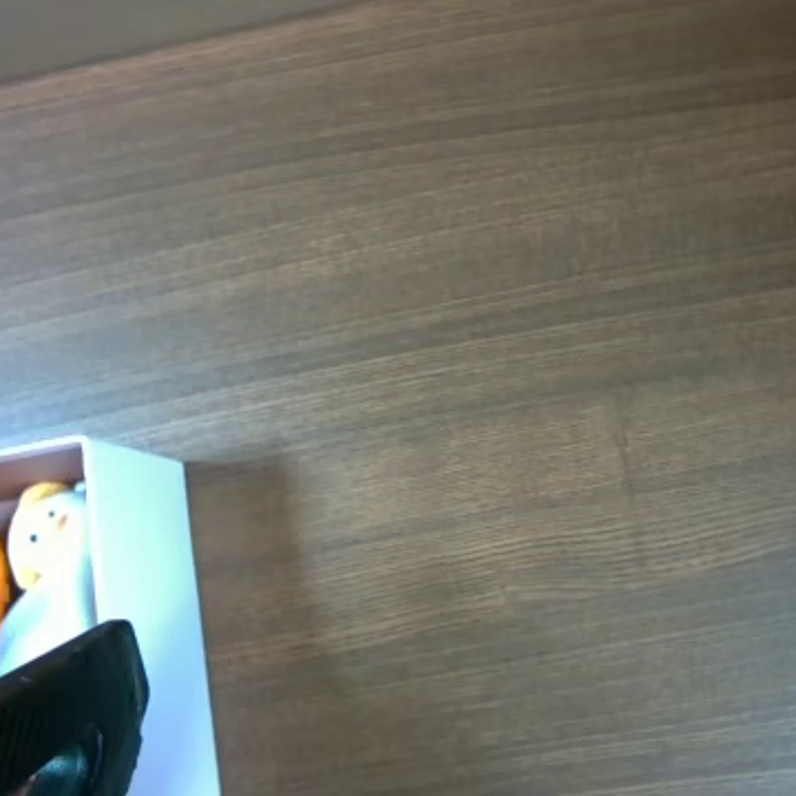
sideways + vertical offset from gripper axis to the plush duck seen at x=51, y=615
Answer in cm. left: 21, down: 15
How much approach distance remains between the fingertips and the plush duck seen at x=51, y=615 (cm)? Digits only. 18
